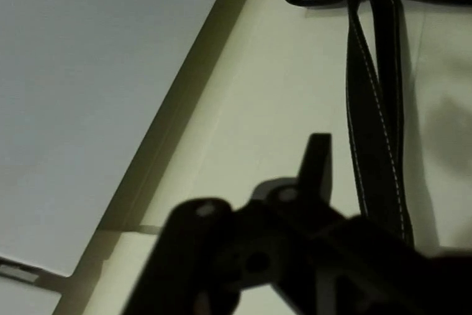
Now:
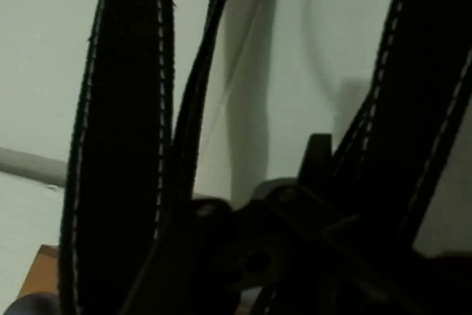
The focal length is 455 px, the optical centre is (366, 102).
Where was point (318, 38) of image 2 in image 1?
[451, 141]
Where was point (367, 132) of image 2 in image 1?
out of view
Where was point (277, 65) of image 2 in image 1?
[427, 161]
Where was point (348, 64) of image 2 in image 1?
out of view
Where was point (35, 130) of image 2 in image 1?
hidden
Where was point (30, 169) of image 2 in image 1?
hidden
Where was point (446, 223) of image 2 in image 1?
out of view
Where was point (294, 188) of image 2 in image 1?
on the gripper
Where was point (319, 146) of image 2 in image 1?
on the gripper
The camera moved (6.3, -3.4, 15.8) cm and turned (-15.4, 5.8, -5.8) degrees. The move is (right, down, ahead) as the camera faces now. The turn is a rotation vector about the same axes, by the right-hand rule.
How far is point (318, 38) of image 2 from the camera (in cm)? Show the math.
Same point in image 1: (451, 141)
Lens distortion: small
Without the rotation = (451, 141) rotated by (15.4, -5.8, 5.8) degrees = (406, 24)
Parallax in x = 406 - 318 = 88 px
Pixels from centre = 406 - 366 = 40 px
Depth = (focal length * move right - pixels from centre * move ahead) / parallax = (455 * 6.3 - 40 * 15.8) / 88 = (2866.5 - 632) / 88 = 2234.5 / 88 = 25.4 cm
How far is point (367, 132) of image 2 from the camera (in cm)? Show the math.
Same point in image 1: out of view, so can't triangulate
Depth by eye: about 13.9 cm
